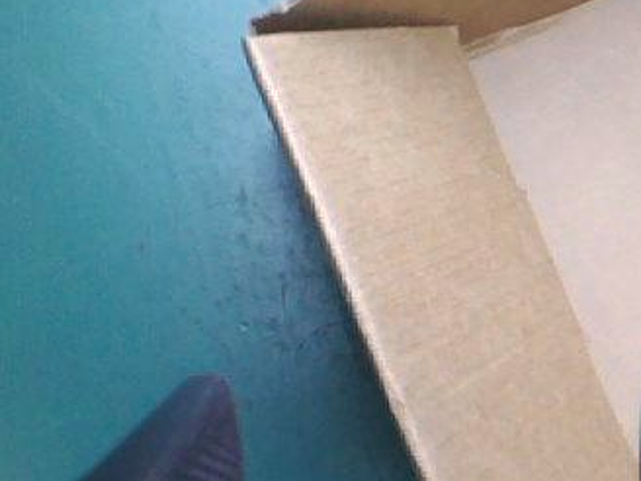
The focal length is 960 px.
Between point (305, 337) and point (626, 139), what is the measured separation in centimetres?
14.5

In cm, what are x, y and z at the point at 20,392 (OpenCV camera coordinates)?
(-10.9, 5.5, 37.9)

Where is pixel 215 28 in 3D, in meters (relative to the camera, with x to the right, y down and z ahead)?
(-0.041, -0.085, 0.388)

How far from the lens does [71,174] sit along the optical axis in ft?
1.264

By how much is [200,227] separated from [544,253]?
0.132 metres

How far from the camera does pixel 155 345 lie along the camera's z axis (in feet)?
1.241

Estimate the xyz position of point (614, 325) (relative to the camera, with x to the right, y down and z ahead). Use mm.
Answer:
(110, 32, 355)

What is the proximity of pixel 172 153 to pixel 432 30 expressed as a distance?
0.119 m

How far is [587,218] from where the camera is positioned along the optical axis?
359mm

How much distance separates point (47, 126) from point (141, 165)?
0.127 feet

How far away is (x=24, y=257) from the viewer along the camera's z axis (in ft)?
1.258

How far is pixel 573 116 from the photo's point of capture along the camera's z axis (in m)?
0.364

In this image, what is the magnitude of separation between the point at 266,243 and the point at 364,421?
7.7cm

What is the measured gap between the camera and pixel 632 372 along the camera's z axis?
0.353 m

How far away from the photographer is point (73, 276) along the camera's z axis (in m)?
0.382

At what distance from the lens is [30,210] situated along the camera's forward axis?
385mm

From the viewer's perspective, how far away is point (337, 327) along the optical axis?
14.77 inches

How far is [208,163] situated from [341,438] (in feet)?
0.386
